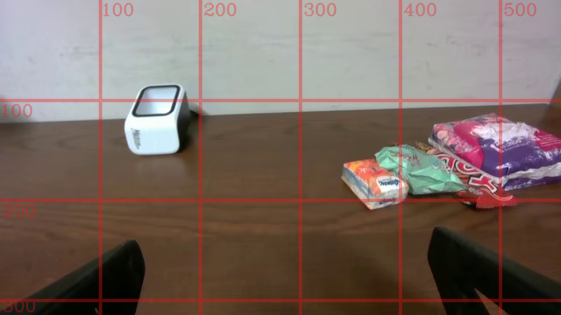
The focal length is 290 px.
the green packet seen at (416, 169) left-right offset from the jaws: 17cm to the right
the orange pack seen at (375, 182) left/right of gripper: right
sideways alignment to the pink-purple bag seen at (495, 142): 28cm to the right
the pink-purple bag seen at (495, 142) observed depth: 36cm
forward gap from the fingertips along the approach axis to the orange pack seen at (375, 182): 23cm
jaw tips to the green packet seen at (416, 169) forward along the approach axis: 24cm
